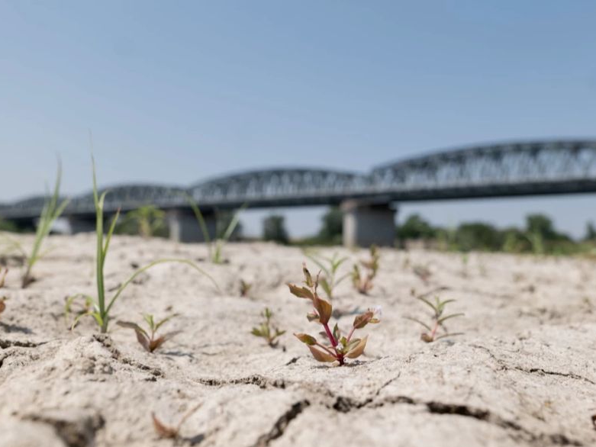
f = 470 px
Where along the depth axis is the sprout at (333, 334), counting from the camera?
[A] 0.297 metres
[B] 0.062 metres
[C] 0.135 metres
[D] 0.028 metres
A
